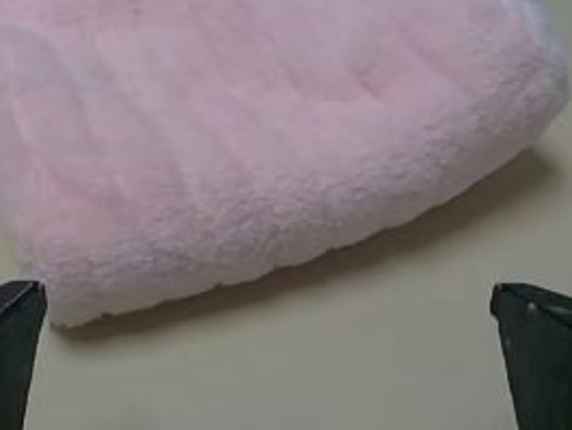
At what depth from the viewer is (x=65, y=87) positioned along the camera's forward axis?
0.615 feet

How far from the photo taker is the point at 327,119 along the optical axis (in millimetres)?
188

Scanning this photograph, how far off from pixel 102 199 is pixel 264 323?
0.041 meters

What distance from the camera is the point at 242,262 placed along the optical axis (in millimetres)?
171

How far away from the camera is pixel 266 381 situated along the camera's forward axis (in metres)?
0.162

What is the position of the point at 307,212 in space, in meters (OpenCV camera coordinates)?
(0.004, 0.000, 0.175)

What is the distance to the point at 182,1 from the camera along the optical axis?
0.683ft

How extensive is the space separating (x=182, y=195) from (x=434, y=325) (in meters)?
0.058

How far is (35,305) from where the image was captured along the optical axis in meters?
0.118

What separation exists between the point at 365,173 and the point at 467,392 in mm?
48

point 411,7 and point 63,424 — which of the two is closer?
point 63,424

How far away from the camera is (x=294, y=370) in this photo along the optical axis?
0.164m

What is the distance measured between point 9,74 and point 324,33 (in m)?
0.073

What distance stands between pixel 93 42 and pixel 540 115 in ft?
0.339

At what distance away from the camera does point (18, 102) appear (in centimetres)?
18.2

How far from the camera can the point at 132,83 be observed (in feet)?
0.627

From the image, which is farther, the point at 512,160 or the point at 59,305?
the point at 512,160

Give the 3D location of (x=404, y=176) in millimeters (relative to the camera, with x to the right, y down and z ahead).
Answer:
(24, -8, 183)

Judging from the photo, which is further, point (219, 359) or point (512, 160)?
point (512, 160)

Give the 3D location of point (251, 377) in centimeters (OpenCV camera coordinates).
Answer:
(-0.7, 3.1, 16.2)
